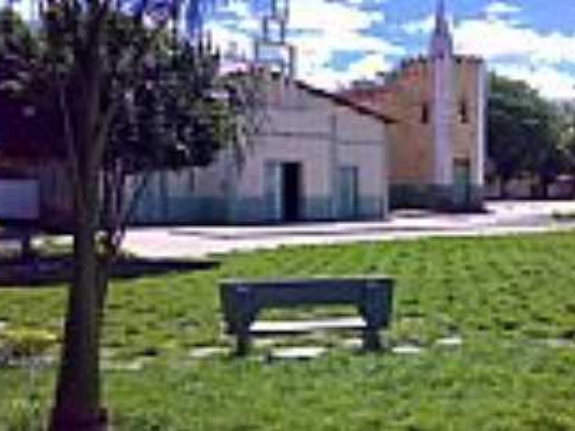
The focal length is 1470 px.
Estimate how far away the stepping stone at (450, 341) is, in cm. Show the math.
Opposite edges: (435, 342), (463, 341)
True size: about 26.8 cm
Size in pixels = sqrt((463 - 435)^2 + (342 - 341)^2) = 28 px
Distance from the camera = focal length * true size / size in pixels = 1470 * 26.8 / 28 = 1407.0 cm
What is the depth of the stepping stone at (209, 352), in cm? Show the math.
Opposite edges: (188, 353), (230, 350)
True size: about 38.7 cm
Size in pixels = sqrt((230 - 188)^2 + (353 - 350)^2) = 42 px
Distance from the camera = focal length * true size / size in pixels = 1470 * 38.7 / 42 = 1354.5 cm
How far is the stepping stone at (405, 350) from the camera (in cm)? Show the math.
Opposite edges: (391, 350), (423, 350)
True size: about 29.1 cm
Size in pixels = 423 - 391 = 32 px
Distance from the camera = focal length * true size / size in pixels = 1470 * 29.1 / 32 = 1336.8 cm
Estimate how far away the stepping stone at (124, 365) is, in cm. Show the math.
Opposite edges: (100, 365), (143, 365)
True size: about 37.1 cm
Size in pixels = 143 - 100 = 43 px
Distance from the camera = focal length * true size / size in pixels = 1470 * 37.1 / 43 = 1268.3 cm
